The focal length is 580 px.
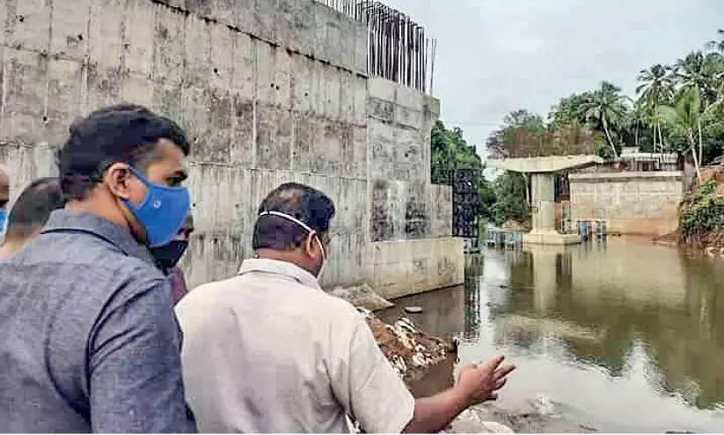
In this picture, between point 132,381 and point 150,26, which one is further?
point 150,26

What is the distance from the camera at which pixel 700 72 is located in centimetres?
4091

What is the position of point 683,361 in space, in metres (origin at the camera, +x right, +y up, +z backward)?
(4.29, -1.92, -7.71)

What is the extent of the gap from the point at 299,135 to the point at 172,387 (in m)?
8.07

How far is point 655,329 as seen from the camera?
9.48 m

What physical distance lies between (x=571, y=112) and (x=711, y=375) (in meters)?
42.1

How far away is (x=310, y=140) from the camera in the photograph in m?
9.21

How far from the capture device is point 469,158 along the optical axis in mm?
41062

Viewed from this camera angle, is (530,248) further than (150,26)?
Yes

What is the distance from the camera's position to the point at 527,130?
30531 mm

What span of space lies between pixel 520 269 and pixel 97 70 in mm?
14731

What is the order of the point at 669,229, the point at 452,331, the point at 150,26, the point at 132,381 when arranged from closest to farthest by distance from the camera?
1. the point at 132,381
2. the point at 150,26
3. the point at 452,331
4. the point at 669,229

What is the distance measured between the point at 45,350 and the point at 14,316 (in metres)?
0.11

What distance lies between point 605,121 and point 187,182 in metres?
42.7

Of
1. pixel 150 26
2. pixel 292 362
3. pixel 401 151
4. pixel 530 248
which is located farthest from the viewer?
pixel 530 248

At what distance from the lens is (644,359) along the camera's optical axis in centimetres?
779

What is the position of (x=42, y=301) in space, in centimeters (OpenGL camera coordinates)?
(-60, -16, -109)

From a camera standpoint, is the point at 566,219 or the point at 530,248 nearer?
the point at 530,248

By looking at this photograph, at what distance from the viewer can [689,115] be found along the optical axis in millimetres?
32938

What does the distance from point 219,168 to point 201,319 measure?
248 inches

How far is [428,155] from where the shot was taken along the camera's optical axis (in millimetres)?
12836

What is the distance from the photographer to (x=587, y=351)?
8.16 metres

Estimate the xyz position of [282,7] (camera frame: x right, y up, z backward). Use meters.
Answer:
(-1.21, 3.20, -8.84)
